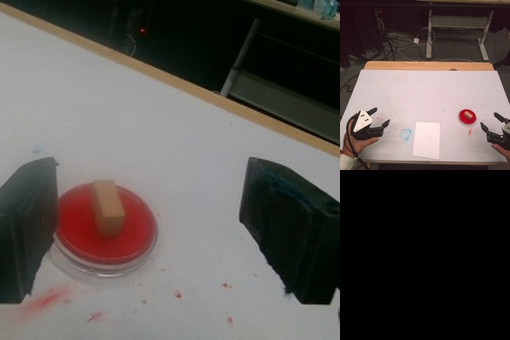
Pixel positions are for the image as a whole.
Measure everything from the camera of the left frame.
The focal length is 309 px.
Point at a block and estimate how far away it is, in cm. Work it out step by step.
Location: (107, 209)
Edge pixels: (107, 179), (110, 236)
Size in pixels = √((110 - 107)² + (236 - 179)²) = 57 px
Real size ≈ 4.0 cm
Distance = focal length × real size / size in pixels = 309 × 4.0 / 57 = 21.7 cm
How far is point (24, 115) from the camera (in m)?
0.336
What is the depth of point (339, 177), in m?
0.381
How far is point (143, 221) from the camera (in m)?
0.233
